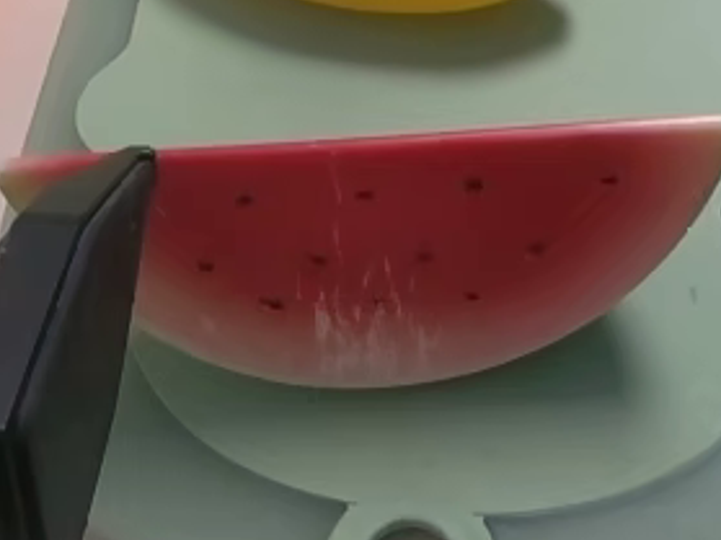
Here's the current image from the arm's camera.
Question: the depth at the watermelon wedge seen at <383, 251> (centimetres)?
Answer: 17.0 cm

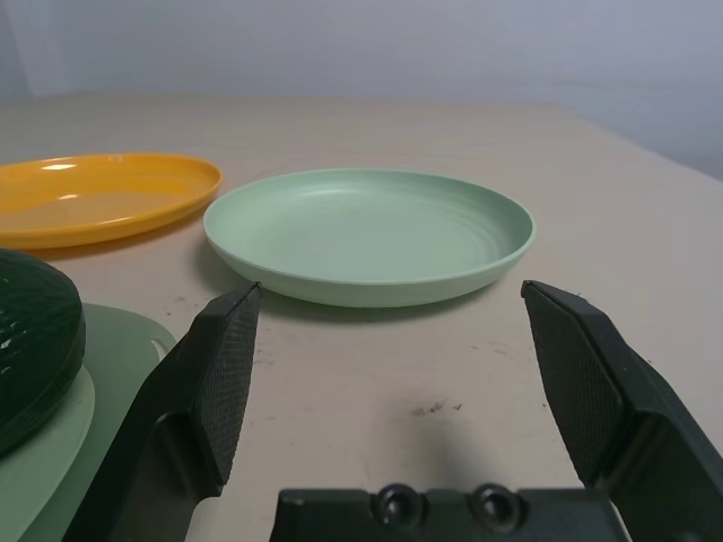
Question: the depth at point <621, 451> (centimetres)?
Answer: 8.0 cm

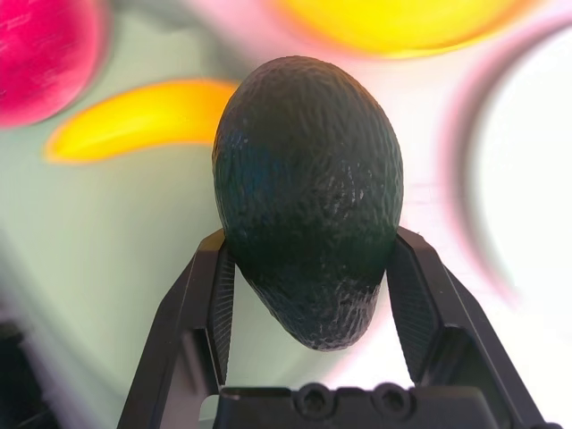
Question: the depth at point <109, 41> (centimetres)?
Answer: 24.6 cm

